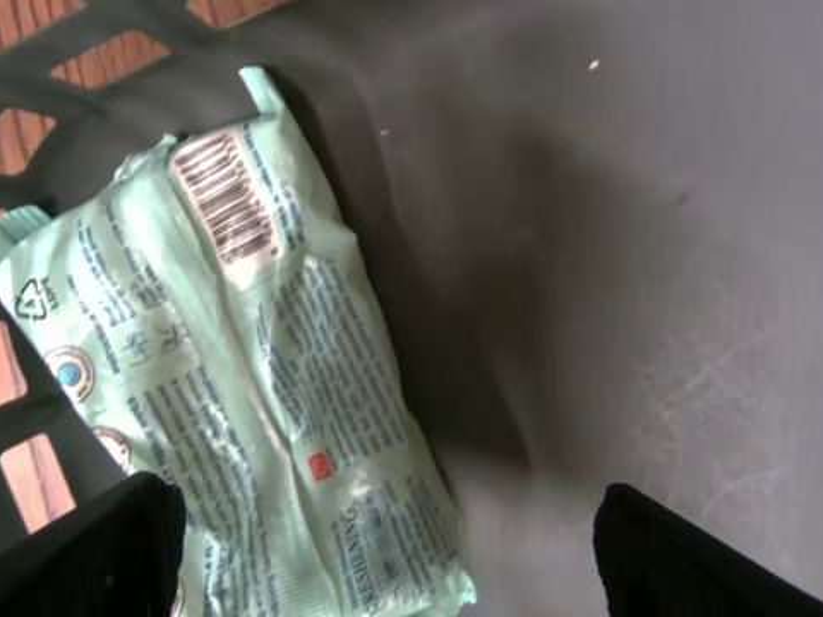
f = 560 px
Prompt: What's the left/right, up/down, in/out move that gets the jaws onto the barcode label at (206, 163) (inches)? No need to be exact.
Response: Left 1 in; up 2 in; forward 2 in.

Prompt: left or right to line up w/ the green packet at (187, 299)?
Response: Left.

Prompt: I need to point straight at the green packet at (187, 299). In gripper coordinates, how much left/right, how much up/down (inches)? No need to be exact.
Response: Left 2 in; up 1 in.

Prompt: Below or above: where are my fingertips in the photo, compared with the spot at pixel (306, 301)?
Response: Below.

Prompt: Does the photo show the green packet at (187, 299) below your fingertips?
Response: No.

